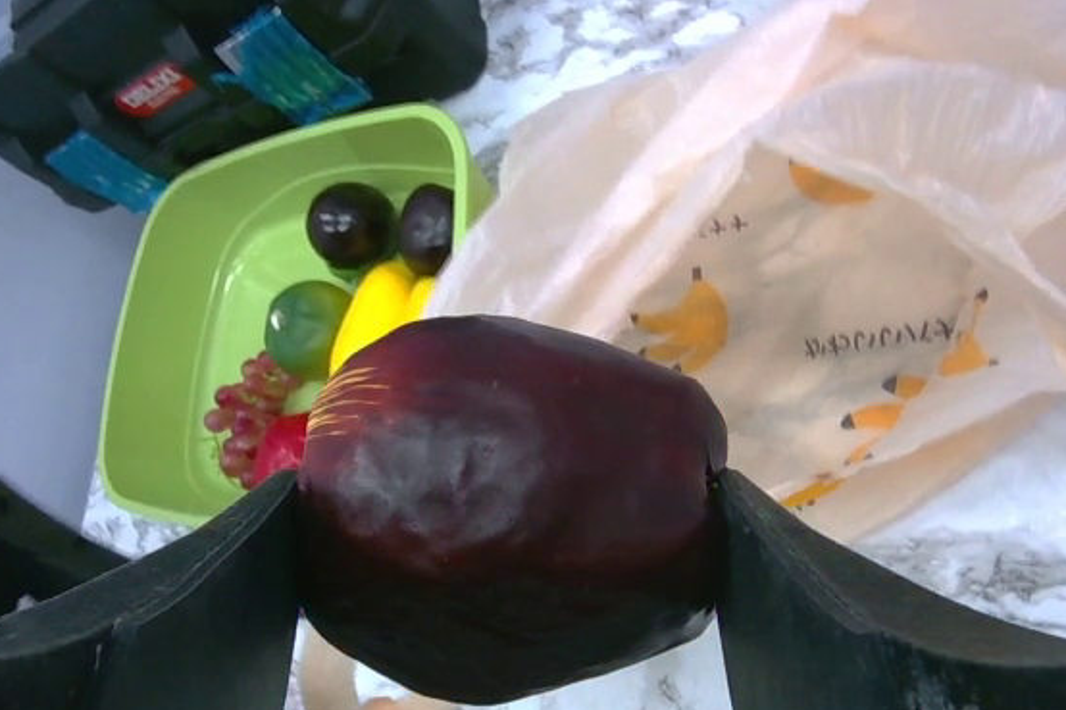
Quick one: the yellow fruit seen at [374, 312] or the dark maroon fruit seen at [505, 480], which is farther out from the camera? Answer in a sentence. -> Comparing the dark maroon fruit seen at [505, 480] with the yellow fruit seen at [374, 312], the object at greater depth is the yellow fruit.
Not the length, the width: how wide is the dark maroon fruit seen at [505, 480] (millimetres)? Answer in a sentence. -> Measured across, the dark maroon fruit seen at [505, 480] comes to 70 mm.
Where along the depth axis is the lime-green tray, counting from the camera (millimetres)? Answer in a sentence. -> Relative to the camera, the lime-green tray sits at a depth of 648 mm.
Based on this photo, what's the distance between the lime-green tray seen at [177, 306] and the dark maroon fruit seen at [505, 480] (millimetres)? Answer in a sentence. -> From the lime-green tray to the dark maroon fruit seen at [505, 480] it is 624 mm.
